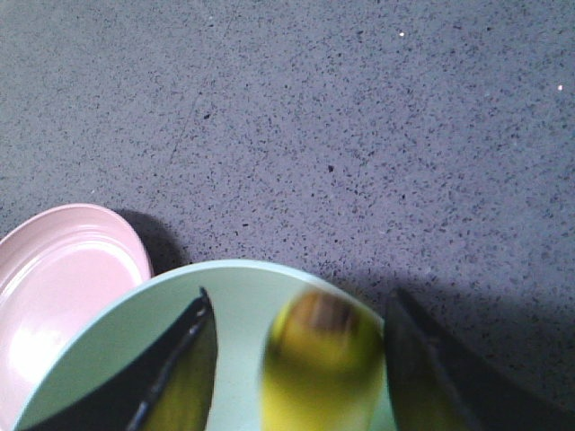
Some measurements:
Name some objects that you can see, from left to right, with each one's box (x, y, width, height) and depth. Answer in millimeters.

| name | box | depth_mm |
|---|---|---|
| pink plate | [0, 204, 152, 227] | 349 |
| light green plate | [16, 259, 379, 172] | 200 |

